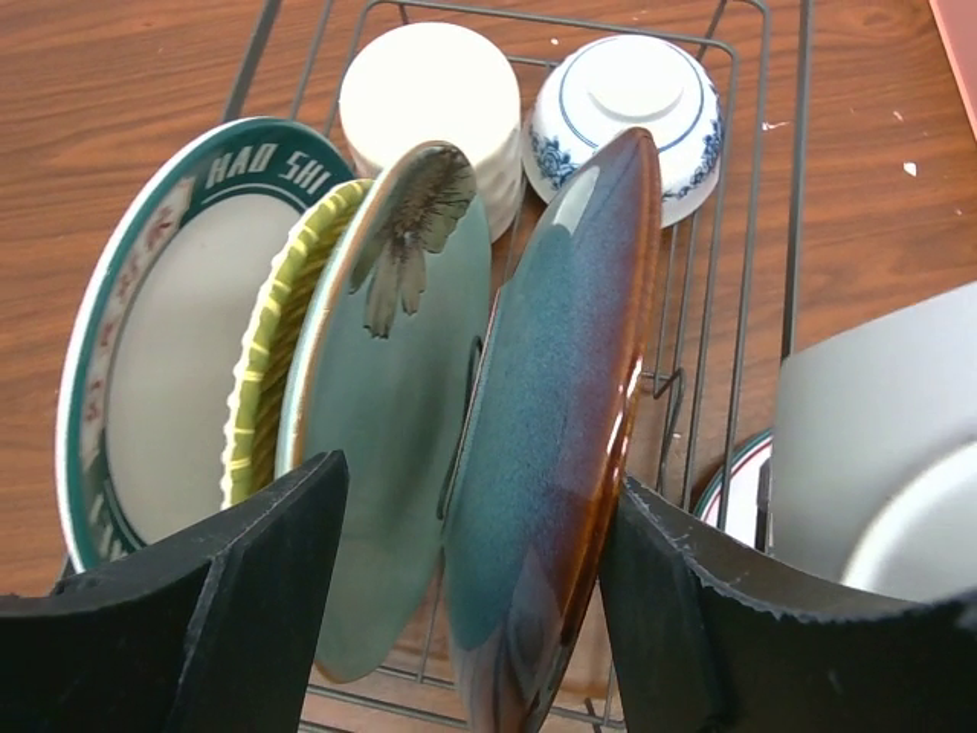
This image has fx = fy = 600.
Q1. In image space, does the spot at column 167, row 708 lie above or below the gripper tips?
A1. In the image, the spot at column 167, row 708 is below the gripper tips.

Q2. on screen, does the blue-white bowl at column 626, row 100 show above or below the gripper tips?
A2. The blue-white bowl at column 626, row 100 appears above the gripper tips in the camera image.

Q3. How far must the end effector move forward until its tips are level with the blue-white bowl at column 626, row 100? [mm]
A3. 216 millimetres along the approach axis.

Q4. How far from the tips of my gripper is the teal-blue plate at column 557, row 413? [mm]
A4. Distance is 34 millimetres.

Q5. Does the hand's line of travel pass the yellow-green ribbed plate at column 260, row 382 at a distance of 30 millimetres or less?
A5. No.

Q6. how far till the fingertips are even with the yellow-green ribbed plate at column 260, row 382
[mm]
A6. Roughly 18 millimetres ahead of the tips.

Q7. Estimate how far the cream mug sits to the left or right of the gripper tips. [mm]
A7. From here, 19 millimetres to the left.

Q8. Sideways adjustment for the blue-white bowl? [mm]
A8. It comes to 74 millimetres to the right.

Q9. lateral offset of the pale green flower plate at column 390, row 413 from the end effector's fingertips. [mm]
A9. 32 millimetres to the left, more or less.

